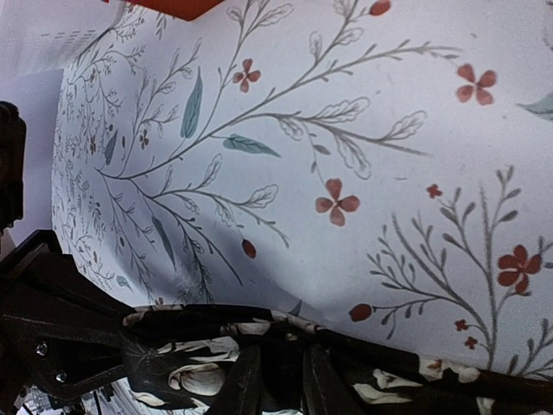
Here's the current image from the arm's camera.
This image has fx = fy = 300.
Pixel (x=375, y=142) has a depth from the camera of 81 mm.
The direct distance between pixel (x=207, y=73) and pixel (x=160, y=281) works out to 118 mm.
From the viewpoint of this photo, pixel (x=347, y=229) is 89 mm away.
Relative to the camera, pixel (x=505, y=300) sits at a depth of 60 mm.
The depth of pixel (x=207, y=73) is 124 mm.
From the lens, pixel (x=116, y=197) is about 196 mm away.
